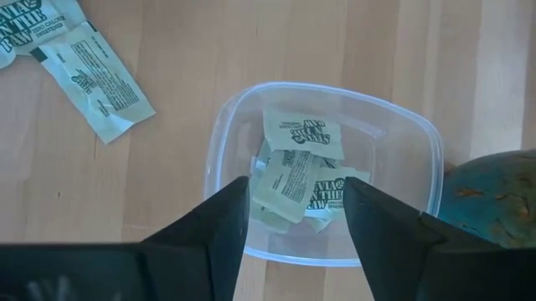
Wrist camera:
Wiping the photo from its left edge toward its right edge, which gets reached sooner, the small white packet seen at column 296, row 132 or the small green-white packet seen at column 77, row 57?
Answer: the small green-white packet
If this photo were flipped upside down, would the green-and-white packet seen at column 36, row 20 appear above the small white packet seen at column 296, row 132?
Answer: no
Suppose the left side of the image were blacked out. Would the green-and-white packet seen at column 36, row 20 be hidden?
Answer: yes
From which side of the photo should a sideways-moving cover start so that the small white packet seen at column 296, row 132 stays visible longer than the green-and-white packet seen at column 36, row 20, right or left?
Answer: left
